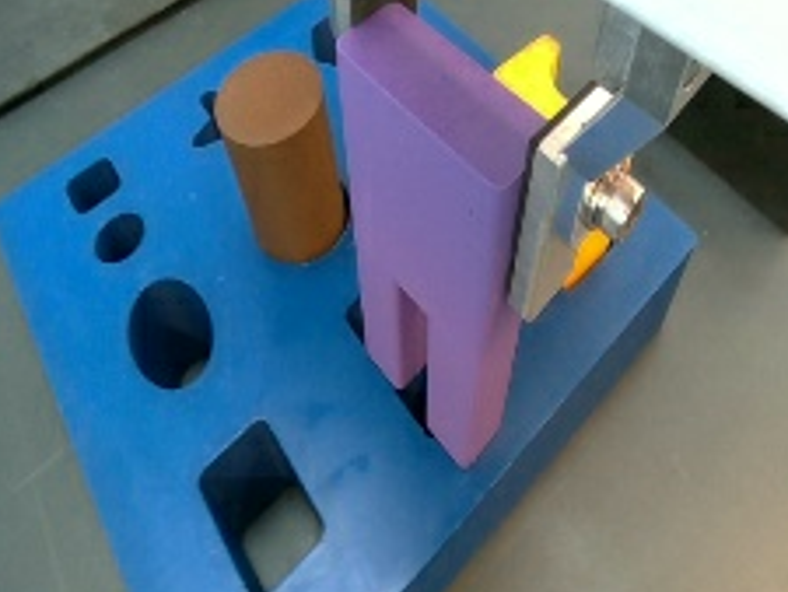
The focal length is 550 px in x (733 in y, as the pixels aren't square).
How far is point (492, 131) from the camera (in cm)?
11.9
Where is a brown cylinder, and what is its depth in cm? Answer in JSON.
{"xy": [271, 113], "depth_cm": 19.8}
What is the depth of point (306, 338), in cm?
21.6
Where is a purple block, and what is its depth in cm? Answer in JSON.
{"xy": [436, 145], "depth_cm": 12.0}
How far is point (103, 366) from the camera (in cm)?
21.5
